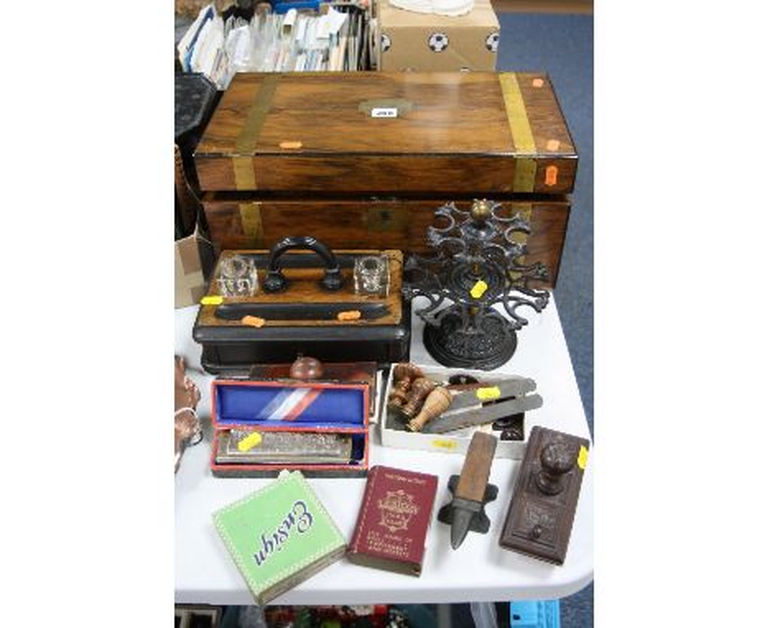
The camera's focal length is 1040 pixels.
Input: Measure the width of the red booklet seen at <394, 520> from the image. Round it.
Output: 7 centimeters
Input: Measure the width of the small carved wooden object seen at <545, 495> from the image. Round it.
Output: 7 centimeters
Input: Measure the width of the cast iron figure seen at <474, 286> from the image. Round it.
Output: 17 centimeters
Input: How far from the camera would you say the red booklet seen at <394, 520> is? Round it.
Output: 110 centimeters
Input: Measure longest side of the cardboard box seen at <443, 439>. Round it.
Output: 17 centimeters
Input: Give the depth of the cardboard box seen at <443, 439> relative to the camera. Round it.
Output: 117 centimeters
